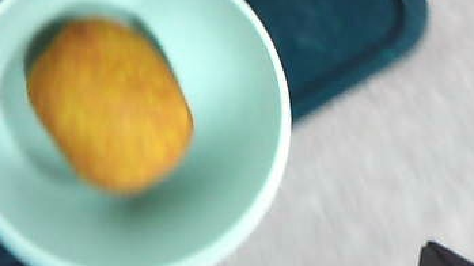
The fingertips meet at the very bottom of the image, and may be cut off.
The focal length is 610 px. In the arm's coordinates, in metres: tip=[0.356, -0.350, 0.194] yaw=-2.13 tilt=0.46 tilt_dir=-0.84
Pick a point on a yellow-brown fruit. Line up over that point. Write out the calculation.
Yellow-brown fruit: pixel (110, 105)
Going straight down, the gripper lands at: (154, 214)
Gap right in the picture ≈ -0.018 m
Gap up in the picture ≈ 0.043 m
Picture right, in the arm's axes = (cos(yaw), sin(yaw)) = (cos(-2.13), sin(-2.13)) = (-0.531, -0.848)
Picture up, in the arm's axes = (-sin(yaw), cos(yaw)) = (0.848, -0.531)
Move = gap right × picture right + gap up × picture up = -0.018 × (-0.531, -0.848) + 0.043 × (0.848, -0.531) = (0.046, -0.008) m
New position = tip + move = (0.356, -0.350) + (0.046, -0.008) = (0.402, -0.358) m
Distance to move = √(0.046² + (-0.008)²) = 0.047 m
Already lined up (within 0.02 m)? 0.047 ≥ 0.02, so no
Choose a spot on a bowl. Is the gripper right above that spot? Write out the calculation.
Bowl: pixel (253, 182)
Going straight down, the gripper lands at: (154, 214)
Gap right in the picture ≈ 0.038 m
Gap up in the picture ≈ 0.013 m
Picture right, in the arm's axes = (cos(yaw), sin(yaw)) = (cos(-2.13), sin(-2.13)) = (-0.531, -0.848)
Picture up, in the arm's axes = (-sin(yaw), cos(yaw)) = (0.848, -0.531)
Move = gap right × picture right + gap up × picture up = 0.038 × (-0.531, -0.848) + 0.013 × (0.848, -0.531) = (-0.009, -0.039) m
New position = tip + move = (0.356, -0.350) + (-0.009, -0.039) = (0.347, -0.389) m
Distance to move = √((-0.009)² + (-0.039)²) = 0.040 m
Lined up (within 0.02 m)? 0.040 ≥ 0.02, so no
